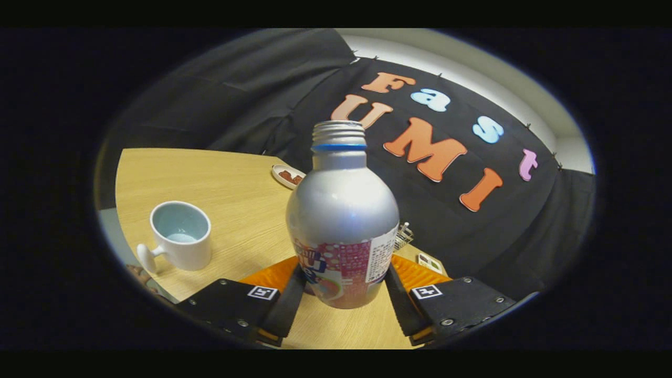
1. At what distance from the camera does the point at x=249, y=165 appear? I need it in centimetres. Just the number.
62.8
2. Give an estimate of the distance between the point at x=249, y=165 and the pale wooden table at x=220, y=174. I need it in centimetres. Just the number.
22.3
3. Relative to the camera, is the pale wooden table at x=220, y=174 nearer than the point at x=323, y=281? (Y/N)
N.
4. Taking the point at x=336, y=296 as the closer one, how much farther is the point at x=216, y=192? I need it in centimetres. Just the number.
23.3
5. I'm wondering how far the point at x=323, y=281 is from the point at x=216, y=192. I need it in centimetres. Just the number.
39.1
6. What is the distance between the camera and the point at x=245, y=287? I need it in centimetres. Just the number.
6.7
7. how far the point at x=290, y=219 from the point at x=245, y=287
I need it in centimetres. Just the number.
5.5
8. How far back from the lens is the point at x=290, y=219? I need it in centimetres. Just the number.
9.0
